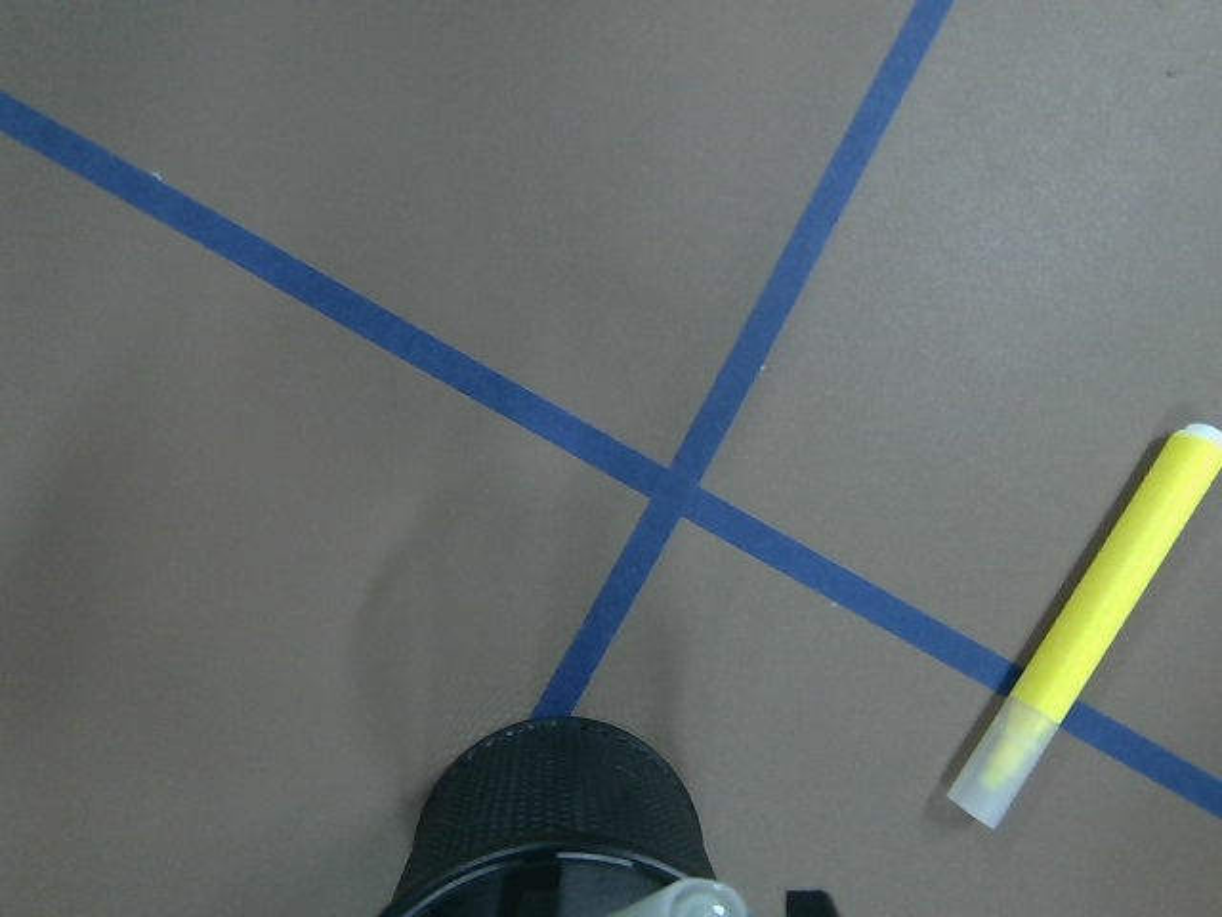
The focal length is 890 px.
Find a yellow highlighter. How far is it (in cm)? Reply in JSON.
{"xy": [1177, 482], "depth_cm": 25.5}
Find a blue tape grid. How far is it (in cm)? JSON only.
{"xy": [673, 488], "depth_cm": 25.6}
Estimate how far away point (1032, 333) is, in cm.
26.4
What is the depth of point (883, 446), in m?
0.260
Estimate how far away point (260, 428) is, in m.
0.249
